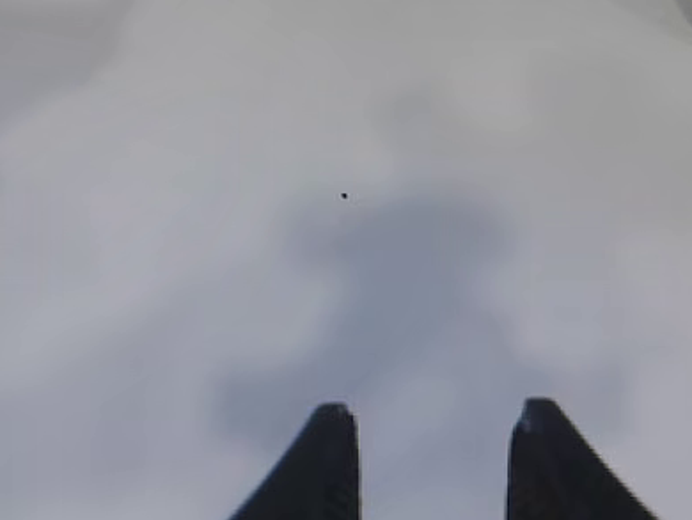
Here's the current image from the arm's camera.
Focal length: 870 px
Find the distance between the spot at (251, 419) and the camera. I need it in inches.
15

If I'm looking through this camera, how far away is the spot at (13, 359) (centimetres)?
41

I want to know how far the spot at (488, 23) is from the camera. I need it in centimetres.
44

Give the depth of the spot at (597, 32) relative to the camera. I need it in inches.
17

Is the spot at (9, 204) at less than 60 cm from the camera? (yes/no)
Yes.

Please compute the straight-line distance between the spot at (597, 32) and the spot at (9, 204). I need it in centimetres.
30

